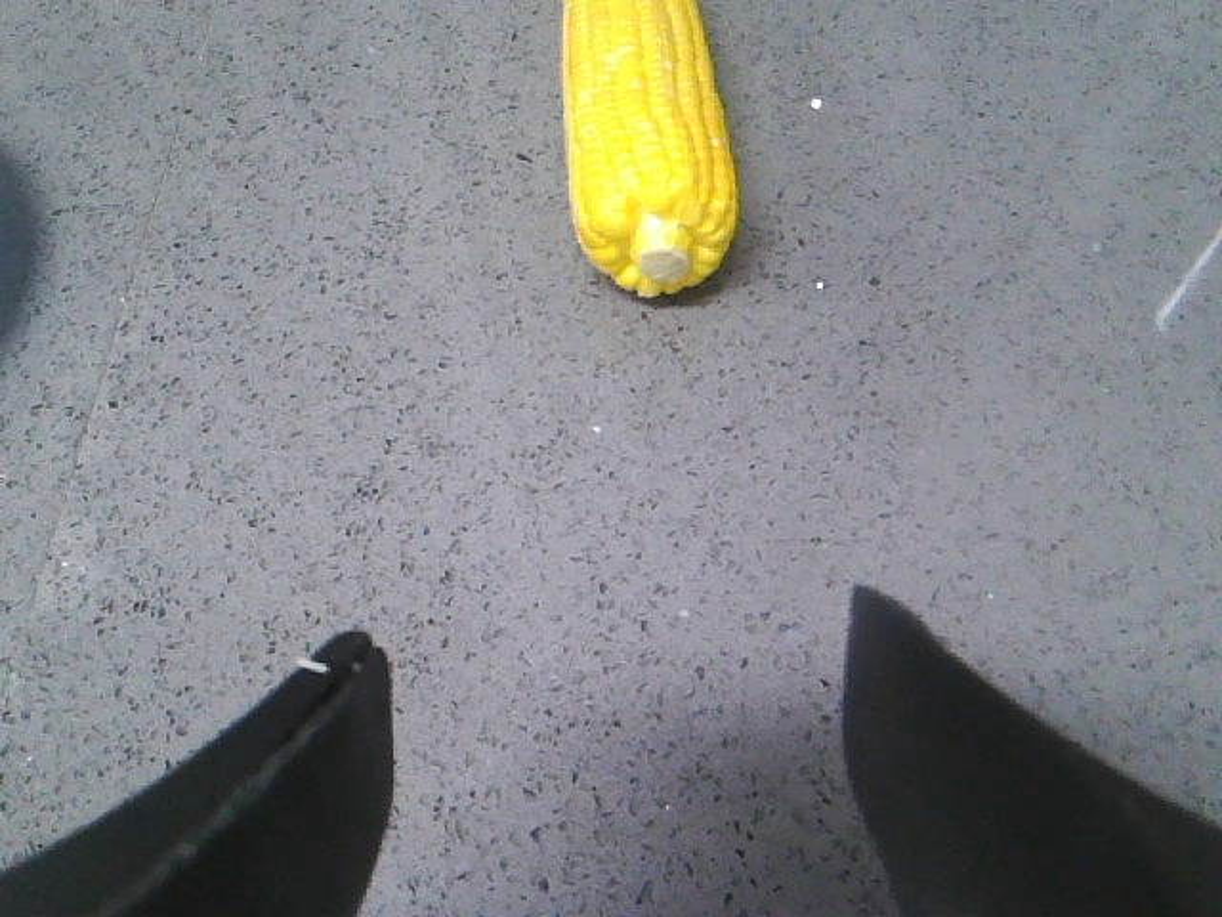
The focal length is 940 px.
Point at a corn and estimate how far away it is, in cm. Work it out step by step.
Position in the image: (652, 163)
Endpoints: (567, 150), (729, 140)
Span in pixels = sqrt((729 - 567)^2 + (150 - 140)^2) = 162 px
Physical span: about 4.8 cm
Depth = focal length * physical span / span in pixels = 940 * 4.8 / 162 = 27.9 cm
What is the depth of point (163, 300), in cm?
29.7
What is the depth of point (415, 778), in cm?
22.7
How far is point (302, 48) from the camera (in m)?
0.36
